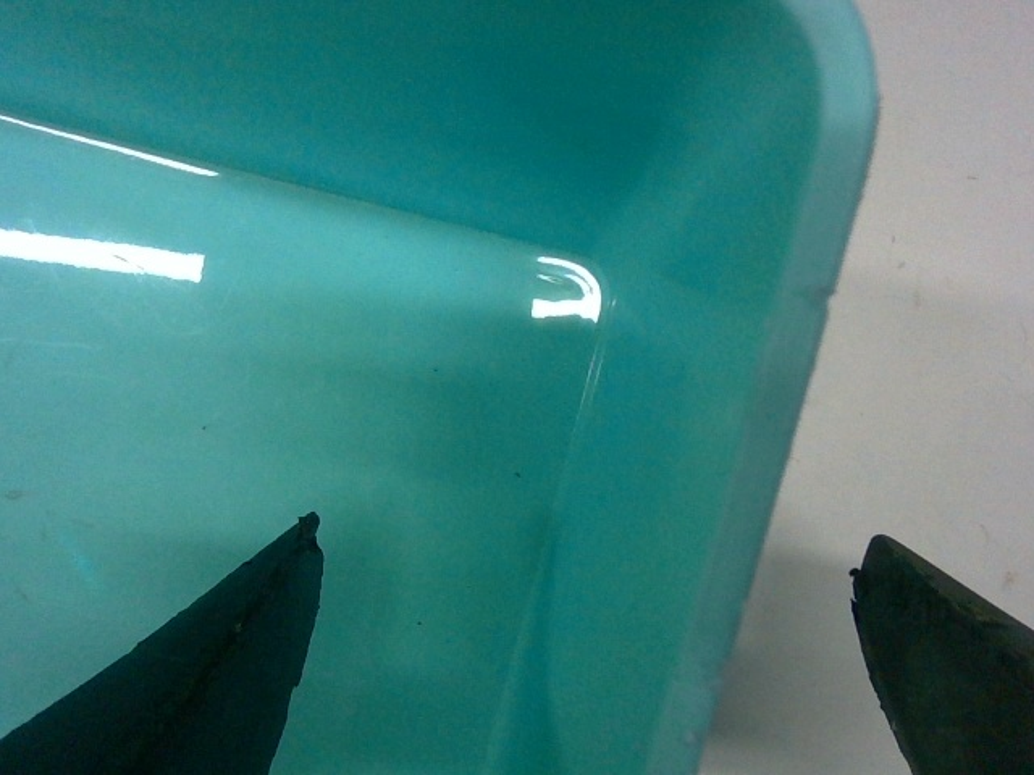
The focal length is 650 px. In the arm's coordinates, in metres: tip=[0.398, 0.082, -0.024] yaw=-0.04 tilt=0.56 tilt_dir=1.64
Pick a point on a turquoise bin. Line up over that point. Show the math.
Turquoise bin: at (464, 281)
Spot straight below the gripper: (584, 509)
Gap right in the image ~ -0.027 m
Gap up in the image ~ 0.050 m
Image right, in the arm's axes = (cos(yaw), sin(yaw)) = (cos(-0.04), sin(-0.04)) = (0.999, -0.040)
Image up, in the arm's axes = (-sin(yaw), cos(yaw)) = (0.040, 0.999)
Move = gap right * image right + gap up * image up = -0.027 * (0.999, -0.040) + 0.050 * (0.040, 0.999) = (-0.025, 0.051) m
New position = tip + move = (0.398, 0.082) + (-0.025, 0.051) = (0.373, 0.133) m
Length of the move = sqrt((-0.025)**2 + 0.051**2) = 0.057 m
Lined up already (within 0.02 m)? 0.057 >= 0.02, so no
